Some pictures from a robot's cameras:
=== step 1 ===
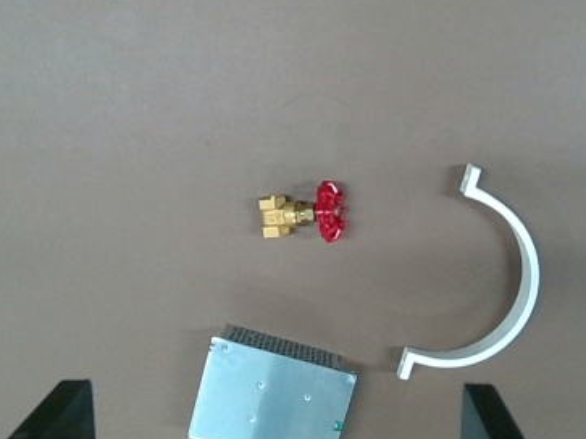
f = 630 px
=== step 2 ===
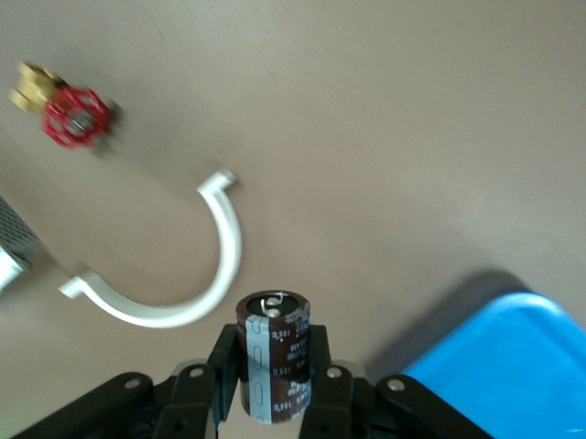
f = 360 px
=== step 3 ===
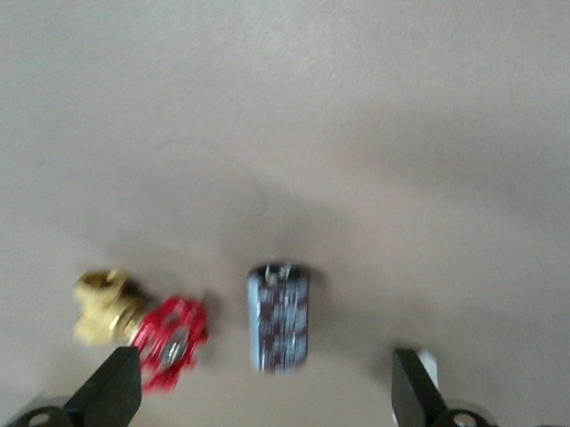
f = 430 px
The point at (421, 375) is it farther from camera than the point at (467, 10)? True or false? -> false
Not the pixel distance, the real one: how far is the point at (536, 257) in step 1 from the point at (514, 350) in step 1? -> approx. 89 millimetres
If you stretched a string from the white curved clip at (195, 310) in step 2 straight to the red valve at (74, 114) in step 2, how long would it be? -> approx. 191 millimetres
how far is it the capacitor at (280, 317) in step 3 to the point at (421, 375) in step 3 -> approx. 84 millimetres
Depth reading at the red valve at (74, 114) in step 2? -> approx. 276 millimetres
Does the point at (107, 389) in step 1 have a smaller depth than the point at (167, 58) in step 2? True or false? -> false
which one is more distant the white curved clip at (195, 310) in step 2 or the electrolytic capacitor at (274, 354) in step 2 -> the white curved clip
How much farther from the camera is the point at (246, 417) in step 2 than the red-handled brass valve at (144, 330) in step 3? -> 181 millimetres
